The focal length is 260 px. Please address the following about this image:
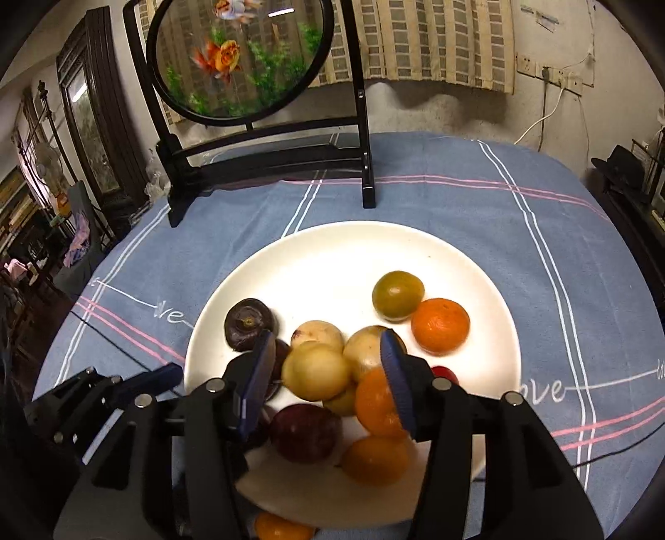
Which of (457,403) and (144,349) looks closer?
(457,403)

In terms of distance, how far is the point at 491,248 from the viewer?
0.767 ft

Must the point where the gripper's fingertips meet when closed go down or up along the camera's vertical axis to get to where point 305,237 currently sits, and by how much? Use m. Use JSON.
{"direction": "up", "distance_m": 0.070}

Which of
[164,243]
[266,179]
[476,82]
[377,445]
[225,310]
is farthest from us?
[476,82]

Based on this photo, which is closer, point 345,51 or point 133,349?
point 133,349

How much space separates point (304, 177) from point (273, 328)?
0.290 meters

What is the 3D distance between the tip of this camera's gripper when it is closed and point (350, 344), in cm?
4.7

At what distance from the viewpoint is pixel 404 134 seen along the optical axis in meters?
0.462

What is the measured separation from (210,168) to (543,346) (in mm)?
524

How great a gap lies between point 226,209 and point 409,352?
1.088ft

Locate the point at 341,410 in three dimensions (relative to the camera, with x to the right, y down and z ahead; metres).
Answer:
(0.008, 0.088, 0.145)

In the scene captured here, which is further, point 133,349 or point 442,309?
point 133,349

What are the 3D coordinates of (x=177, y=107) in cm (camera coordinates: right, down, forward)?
(-24.6, -26.7, 29.8)

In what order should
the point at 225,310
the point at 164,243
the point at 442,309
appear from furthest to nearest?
the point at 164,243 > the point at 225,310 > the point at 442,309

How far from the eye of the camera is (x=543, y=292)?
0.185 metres

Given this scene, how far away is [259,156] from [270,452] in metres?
0.394

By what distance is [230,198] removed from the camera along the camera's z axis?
393 millimetres

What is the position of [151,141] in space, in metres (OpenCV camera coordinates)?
(-1.038, -0.760, 1.078)

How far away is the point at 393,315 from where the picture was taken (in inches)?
7.30

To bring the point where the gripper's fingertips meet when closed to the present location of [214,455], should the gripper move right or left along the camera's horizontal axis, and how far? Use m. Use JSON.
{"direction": "left", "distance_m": 0.030}

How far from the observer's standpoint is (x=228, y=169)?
389 millimetres

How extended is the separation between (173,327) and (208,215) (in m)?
0.215

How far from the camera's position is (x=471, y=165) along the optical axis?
0.346m

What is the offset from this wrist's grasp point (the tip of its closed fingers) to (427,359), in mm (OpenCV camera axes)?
(74, 31, 47)

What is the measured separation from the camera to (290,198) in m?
0.372

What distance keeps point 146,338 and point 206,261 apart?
124 mm

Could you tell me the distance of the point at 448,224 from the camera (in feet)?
0.888
